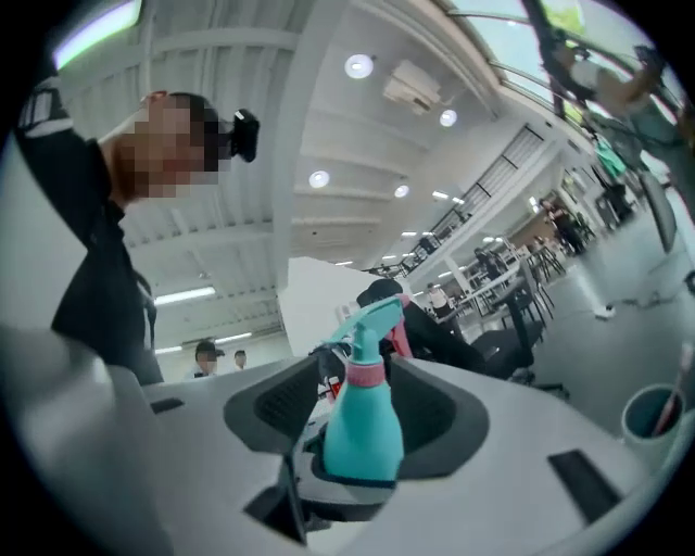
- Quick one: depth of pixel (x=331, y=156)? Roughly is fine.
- ~3.8 m.
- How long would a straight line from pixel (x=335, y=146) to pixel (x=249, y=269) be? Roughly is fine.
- ~3.6 m.
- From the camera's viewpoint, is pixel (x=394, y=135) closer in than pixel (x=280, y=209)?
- Nope.
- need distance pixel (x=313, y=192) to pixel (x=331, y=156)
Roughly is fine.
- ~1.2 m.
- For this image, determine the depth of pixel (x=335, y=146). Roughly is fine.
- ~3.6 m.
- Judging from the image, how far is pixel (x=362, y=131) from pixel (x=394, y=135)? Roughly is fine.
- ~1.0 m.
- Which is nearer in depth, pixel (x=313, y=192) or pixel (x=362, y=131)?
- Pixel (x=362, y=131).
